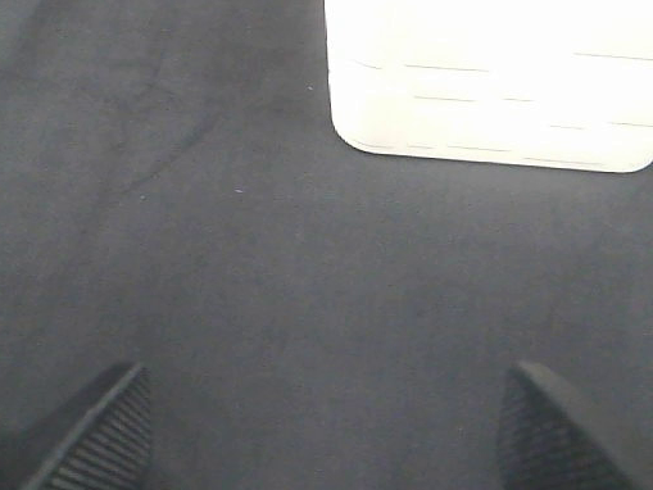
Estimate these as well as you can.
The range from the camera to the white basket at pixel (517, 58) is 33.6 centimeters.
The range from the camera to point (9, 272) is 37.2 centimeters.
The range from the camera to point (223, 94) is 45.2 centimeters.
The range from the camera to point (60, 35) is 48.2 centimeters.
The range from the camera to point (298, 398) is 33.5 centimeters.
